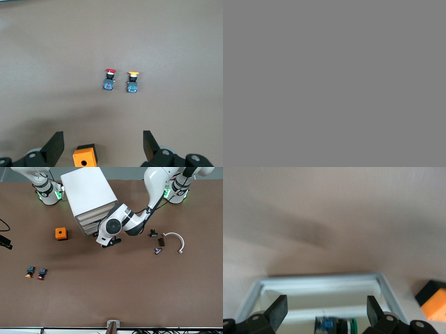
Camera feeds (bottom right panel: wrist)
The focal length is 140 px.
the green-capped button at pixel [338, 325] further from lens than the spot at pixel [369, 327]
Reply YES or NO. YES
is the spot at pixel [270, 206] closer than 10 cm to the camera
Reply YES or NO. NO
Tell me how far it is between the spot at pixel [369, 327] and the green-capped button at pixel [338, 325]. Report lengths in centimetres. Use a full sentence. A string stretched from the spot at pixel [369, 327] to the green-capped button at pixel [338, 325] would measure 18 cm.
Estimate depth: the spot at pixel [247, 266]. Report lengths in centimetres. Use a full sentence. The spot at pixel [247, 266] sits 29 cm from the camera.
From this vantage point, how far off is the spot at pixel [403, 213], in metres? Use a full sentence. The spot at pixel [403, 213] sits 0.24 m from the camera.
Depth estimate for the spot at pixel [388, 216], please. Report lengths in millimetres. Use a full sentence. In this image, the depth of the spot at pixel [388, 216] is roughly 237 mm.
